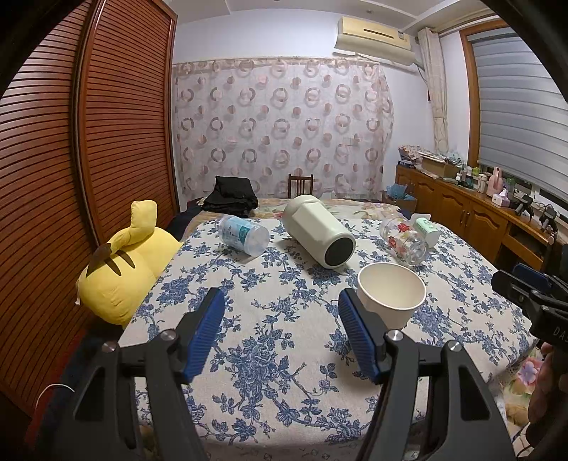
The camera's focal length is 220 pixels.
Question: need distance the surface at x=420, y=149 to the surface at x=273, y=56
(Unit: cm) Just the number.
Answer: 178.6

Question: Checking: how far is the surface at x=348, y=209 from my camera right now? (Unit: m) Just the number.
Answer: 1.383

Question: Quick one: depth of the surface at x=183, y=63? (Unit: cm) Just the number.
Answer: 154.3

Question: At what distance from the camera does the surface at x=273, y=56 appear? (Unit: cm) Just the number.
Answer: 159.7

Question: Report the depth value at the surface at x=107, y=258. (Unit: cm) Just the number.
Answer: 46.0

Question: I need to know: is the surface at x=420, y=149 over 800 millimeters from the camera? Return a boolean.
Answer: True

